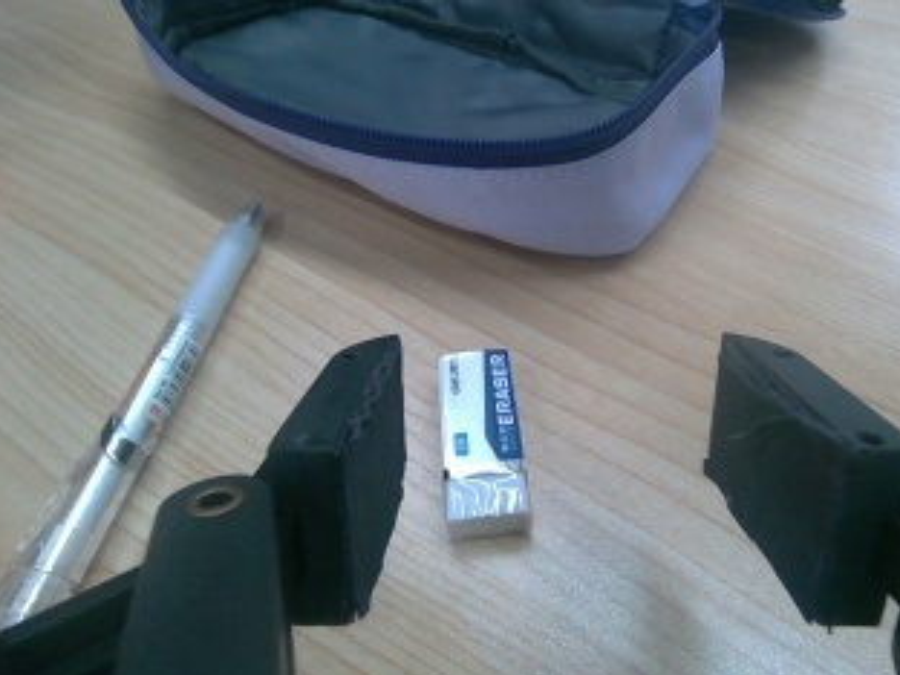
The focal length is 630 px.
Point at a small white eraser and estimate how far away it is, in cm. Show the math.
Position in the image: (483, 442)
Edge pixels: (471, 353), (490, 534)
Size in the image = √((490 − 471)² + (534 − 353)²) = 182 px
Actual size ≈ 4.3 cm
Depth = focal length × actual size ÷ size in the image = 630 × 4.3 ÷ 182 = 14.9 cm
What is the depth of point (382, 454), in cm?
8.3
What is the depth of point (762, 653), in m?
0.118
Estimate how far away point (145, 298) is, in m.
0.185
